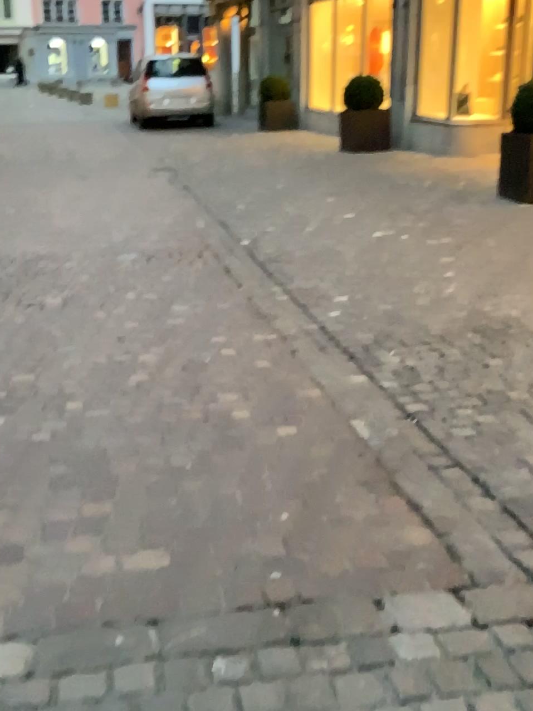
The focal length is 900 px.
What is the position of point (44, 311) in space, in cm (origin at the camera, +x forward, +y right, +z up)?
(487, -121, 24)

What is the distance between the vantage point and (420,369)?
12.9ft

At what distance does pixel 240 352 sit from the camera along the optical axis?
4.15 m

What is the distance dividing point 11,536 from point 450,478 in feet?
4.52

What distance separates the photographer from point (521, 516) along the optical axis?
105 inches

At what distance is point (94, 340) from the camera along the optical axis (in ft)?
14.3

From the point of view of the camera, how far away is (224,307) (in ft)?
16.2

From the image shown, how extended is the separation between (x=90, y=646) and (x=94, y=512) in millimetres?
665

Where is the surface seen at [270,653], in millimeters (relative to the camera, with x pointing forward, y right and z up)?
(2008, 9, -671)

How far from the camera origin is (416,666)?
1982 mm

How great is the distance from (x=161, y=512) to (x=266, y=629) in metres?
0.67

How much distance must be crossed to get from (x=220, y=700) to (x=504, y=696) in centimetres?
60

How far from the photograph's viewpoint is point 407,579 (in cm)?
232

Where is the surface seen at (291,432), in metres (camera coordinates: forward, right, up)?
(3.24, 0.09, -0.28)

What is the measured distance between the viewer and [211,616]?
2.14 metres

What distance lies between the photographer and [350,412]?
346 centimetres
